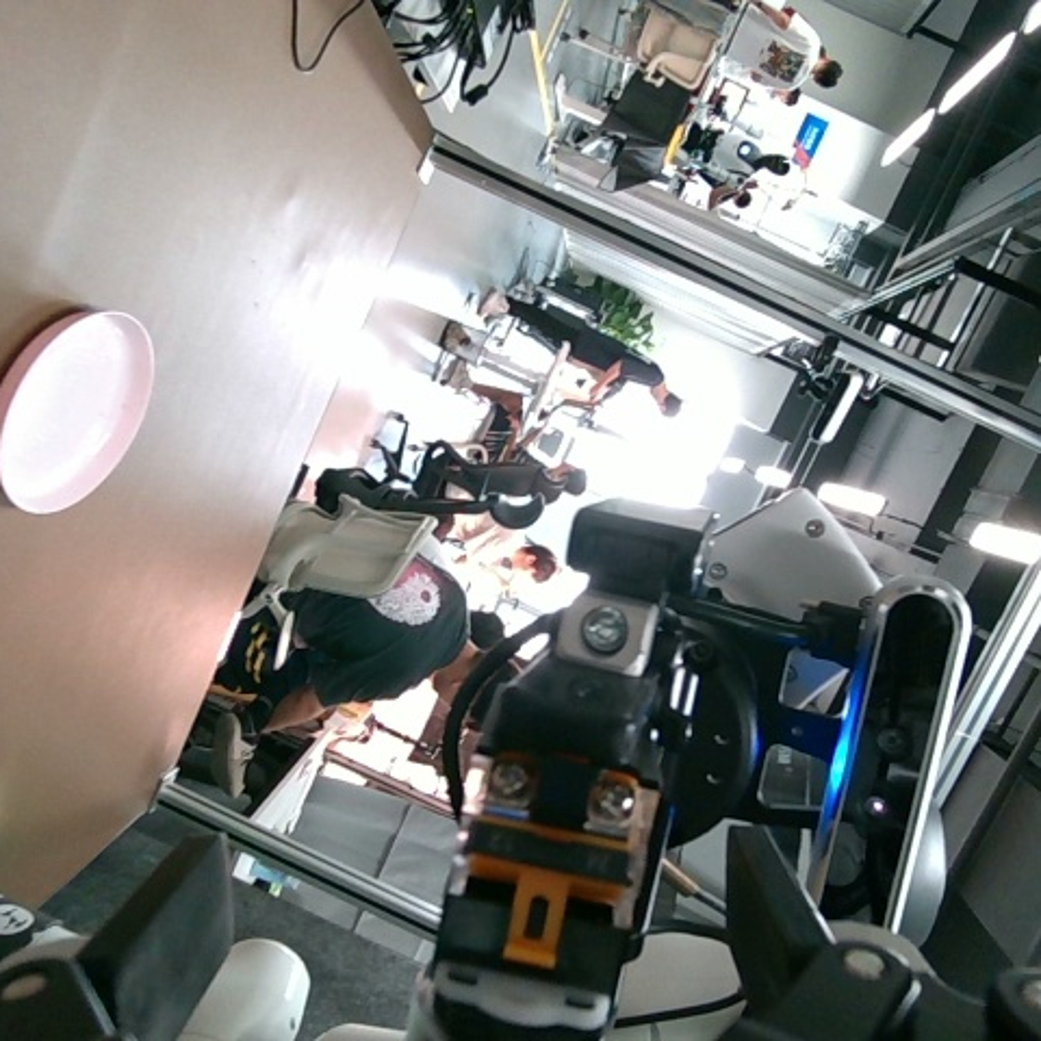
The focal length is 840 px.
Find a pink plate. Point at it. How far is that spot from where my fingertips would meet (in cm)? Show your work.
Where the fingertips would meet: at (483, 846), depth ~ 16.4 cm
Pink plate: at (68, 410), depth ~ 71.8 cm
Ahead = object depth - fingertip depth = 71.8 - 16.4 = 55.4 cm
Right of the fingertips ~ -39.3 cm
Down from the fingertips ~ -16.4 cm
Straight-line distance = sqrt(ahead**2 + right**2 + down**2) = sqrt(55.4**2 + (-39.3)**2 + (-16.4)**2) = 69.9 cm
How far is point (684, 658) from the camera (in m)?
0.28
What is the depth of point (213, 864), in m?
0.14
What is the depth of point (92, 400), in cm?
74.7
